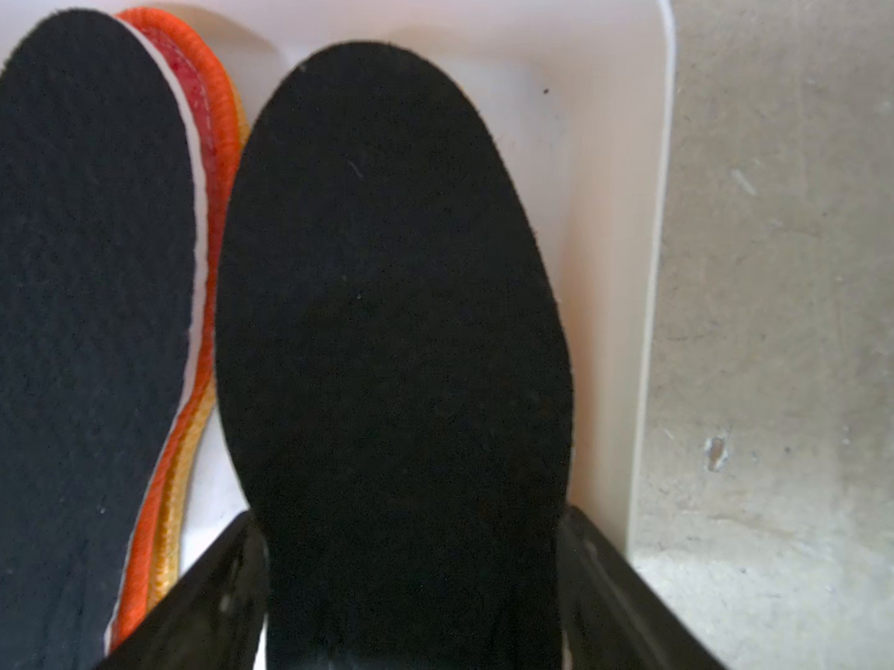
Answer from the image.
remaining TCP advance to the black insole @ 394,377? 0.012 m.
